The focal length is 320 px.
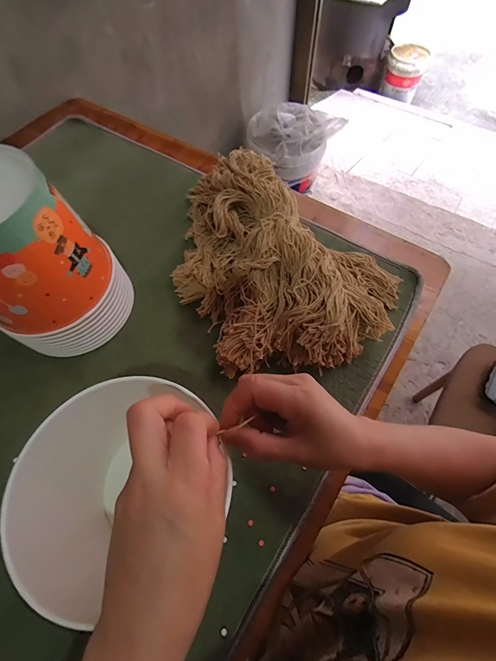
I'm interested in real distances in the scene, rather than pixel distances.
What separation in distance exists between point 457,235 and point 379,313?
1286 millimetres

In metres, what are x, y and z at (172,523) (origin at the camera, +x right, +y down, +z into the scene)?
(-0.040, 0.102, 0.167)

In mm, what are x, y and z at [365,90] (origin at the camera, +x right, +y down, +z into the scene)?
(836, -1714, 2250)

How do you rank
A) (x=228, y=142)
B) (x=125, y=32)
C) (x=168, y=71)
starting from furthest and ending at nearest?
(x=228, y=142) > (x=168, y=71) > (x=125, y=32)

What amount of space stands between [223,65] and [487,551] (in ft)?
4.386

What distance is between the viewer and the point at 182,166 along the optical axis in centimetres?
58.2

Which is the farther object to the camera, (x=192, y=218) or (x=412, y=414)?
(x=412, y=414)

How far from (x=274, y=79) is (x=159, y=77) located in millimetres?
561

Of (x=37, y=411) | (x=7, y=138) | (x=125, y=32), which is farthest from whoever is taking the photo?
(x=125, y=32)

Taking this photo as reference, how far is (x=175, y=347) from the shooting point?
42.5 cm

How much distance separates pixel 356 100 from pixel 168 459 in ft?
9.063

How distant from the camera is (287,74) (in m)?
1.302

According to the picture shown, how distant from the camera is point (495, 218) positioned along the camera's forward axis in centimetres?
162.2

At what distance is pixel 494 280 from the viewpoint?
1.281m

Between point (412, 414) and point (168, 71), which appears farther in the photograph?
point (412, 414)

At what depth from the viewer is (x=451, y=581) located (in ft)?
0.679

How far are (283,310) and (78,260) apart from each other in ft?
0.785

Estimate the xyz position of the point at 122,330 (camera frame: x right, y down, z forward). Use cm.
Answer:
(-17.5, 0.0, 44.1)

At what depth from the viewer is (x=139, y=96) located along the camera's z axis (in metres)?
0.849

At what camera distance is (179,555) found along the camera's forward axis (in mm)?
166

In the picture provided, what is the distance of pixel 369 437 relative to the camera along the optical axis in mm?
261

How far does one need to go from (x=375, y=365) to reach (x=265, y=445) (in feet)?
0.778

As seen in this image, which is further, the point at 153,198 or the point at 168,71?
the point at 168,71
